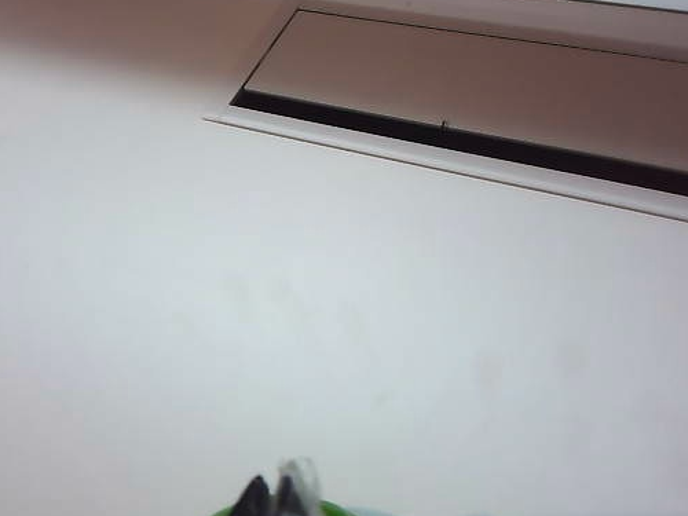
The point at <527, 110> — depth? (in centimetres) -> Roughly 32.5 centimeters
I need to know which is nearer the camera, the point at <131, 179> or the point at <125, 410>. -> The point at <125, 410>
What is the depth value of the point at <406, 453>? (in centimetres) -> Roughly 23.1 centimeters
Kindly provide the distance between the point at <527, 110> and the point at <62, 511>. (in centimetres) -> Roughly 27.8 centimeters
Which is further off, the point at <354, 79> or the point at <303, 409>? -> The point at <354, 79>
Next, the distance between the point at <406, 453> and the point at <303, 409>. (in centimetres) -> Roughly 4.3 centimeters
